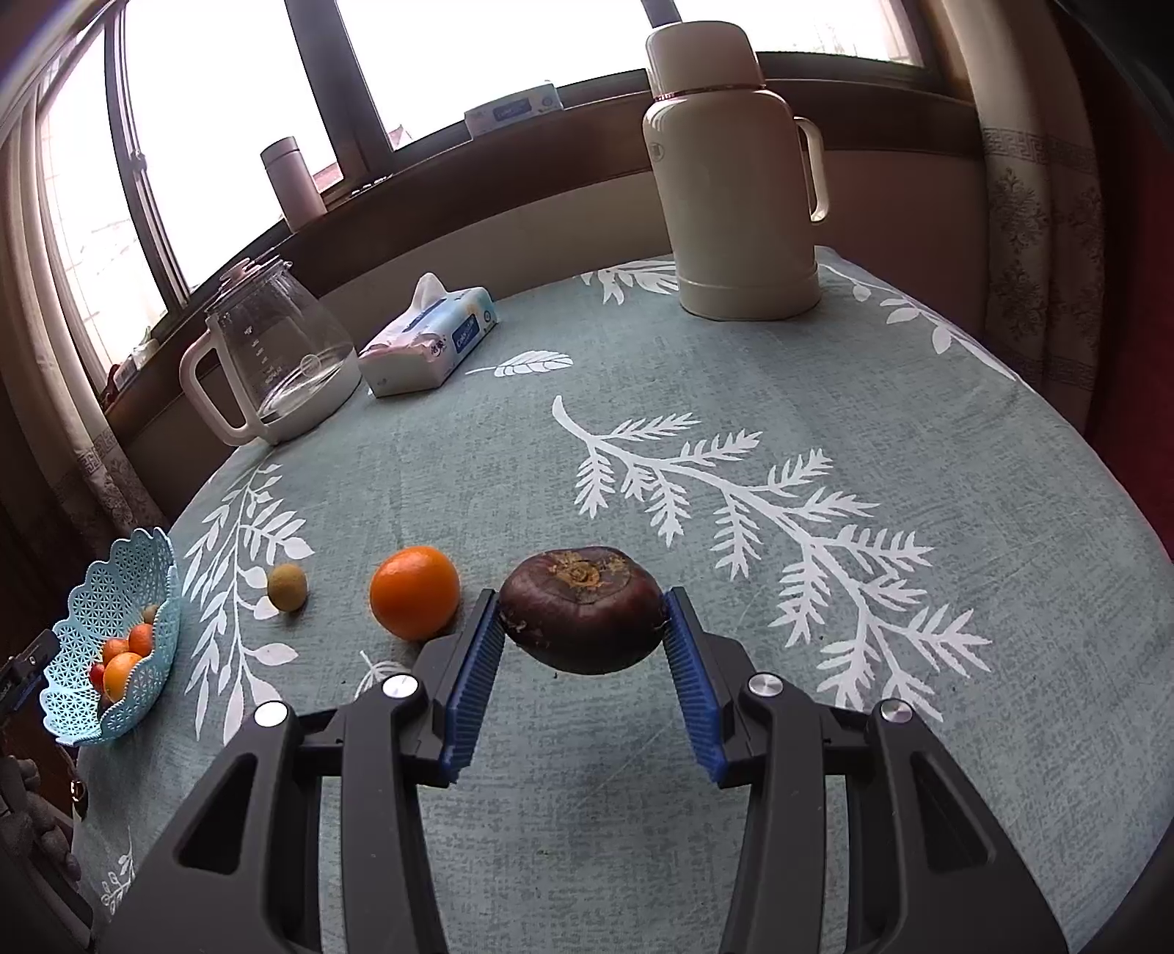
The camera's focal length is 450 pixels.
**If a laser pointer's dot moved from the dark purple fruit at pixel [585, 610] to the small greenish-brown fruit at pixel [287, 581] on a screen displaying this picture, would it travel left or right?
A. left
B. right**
A

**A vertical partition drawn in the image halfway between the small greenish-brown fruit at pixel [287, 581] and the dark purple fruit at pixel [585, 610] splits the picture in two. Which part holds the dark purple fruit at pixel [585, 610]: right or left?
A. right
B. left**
A

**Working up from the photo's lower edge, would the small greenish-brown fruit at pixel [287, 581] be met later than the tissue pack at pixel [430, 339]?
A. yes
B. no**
B

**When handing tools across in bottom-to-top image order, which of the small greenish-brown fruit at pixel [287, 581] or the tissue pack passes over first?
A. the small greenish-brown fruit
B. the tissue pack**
A

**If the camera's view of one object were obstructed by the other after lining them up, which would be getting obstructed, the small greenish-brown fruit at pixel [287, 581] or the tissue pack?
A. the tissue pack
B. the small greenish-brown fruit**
A

